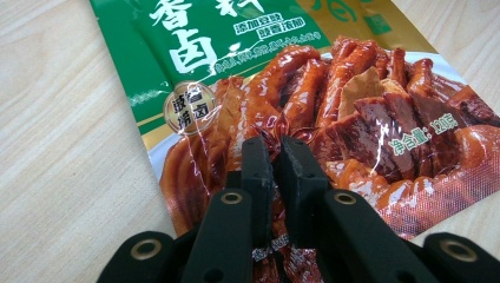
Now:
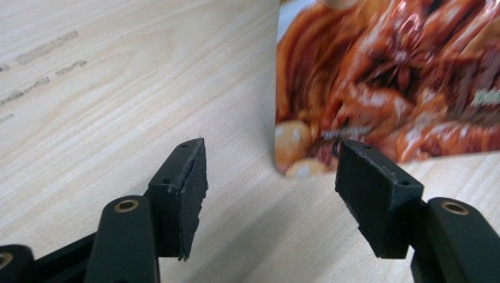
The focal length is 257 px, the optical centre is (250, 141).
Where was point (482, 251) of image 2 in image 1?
on the gripper
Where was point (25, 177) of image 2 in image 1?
out of view
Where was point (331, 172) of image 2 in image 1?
hidden
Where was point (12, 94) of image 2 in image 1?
out of view
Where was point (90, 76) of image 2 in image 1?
out of view
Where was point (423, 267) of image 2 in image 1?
on the gripper
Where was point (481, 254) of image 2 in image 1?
on the gripper
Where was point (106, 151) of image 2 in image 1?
out of view
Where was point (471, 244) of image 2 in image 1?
on the gripper
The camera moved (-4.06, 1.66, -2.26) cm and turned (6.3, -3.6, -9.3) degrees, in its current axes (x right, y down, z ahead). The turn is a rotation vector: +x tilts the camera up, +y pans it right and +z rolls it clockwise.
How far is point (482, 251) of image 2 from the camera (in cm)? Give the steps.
In image 1: it moves with the camera, so can't triangulate
Depth by eye ≈ 5.3 cm
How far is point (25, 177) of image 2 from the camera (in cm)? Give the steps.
In image 1: out of view, so can't triangulate
Depth by eye ≈ 12.7 cm
